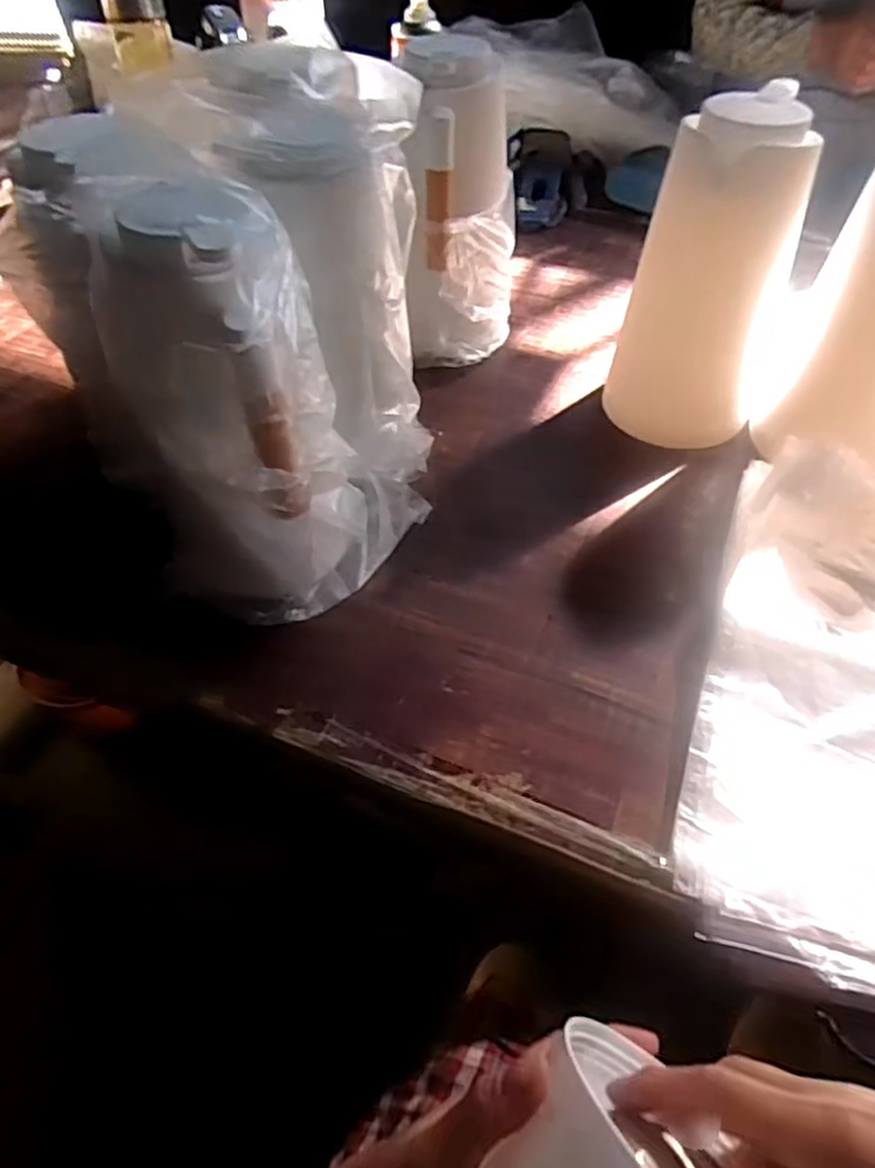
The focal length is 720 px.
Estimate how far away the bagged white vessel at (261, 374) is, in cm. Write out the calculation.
Opposite edges: (115, 185), (333, 607)
Actual span ≈ 30.7 cm
Span in pixels = √((333 − 115)² + (607 − 185)²) = 475 px
Depth = focal length × actual span ÷ span in pixels = 720 × 30.7 ÷ 475 = 46.5 cm
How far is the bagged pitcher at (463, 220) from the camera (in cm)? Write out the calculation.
Opposite edges: (446, 29), (459, 368)
Actual span ≈ 30.6 cm
Span in pixels = √((459 − 446)² + (368 − 29)²) = 339 px
Depth = focal length × actual span ÷ span in pixels = 720 × 30.6 ÷ 339 = 65.0 cm
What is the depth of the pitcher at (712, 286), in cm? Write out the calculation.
Opposite edges: (768, 82), (666, 449)
Actual span ≈ 30.7 cm
Span in pixels = √((768 − 666)² + (449 − 82)²) = 381 px
Depth = focal length × actual span ÷ span in pixels = 720 × 30.7 ÷ 381 = 58.0 cm
